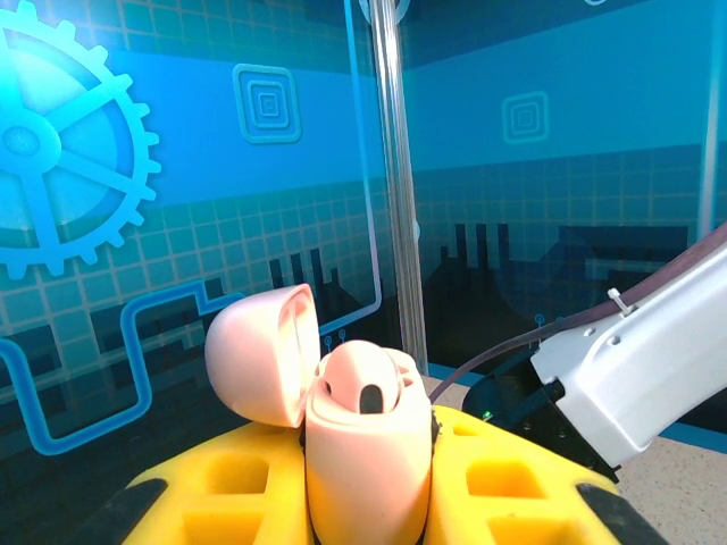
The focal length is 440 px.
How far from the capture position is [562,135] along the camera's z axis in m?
0.686

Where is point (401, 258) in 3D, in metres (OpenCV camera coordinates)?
(0.080, -0.028, 0.928)

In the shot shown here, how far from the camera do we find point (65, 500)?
512 millimetres

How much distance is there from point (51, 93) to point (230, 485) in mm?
574

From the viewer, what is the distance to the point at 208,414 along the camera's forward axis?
641 millimetres

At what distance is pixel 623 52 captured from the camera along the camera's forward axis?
607mm

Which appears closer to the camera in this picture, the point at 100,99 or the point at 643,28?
the point at 100,99

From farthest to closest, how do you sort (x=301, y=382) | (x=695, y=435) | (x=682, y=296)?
(x=695, y=435) > (x=682, y=296) > (x=301, y=382)

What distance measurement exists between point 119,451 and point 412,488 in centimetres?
61.4

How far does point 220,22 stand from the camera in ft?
2.045

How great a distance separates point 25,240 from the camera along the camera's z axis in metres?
0.473

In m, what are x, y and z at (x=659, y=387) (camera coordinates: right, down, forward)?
(0.144, 0.056, 0.212)

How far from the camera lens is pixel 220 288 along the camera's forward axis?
2.123ft

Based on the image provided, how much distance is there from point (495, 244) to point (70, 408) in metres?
0.688

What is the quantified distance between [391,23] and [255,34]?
11.35 inches

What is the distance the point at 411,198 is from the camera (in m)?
0.896

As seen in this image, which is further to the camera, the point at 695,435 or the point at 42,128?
the point at 695,435
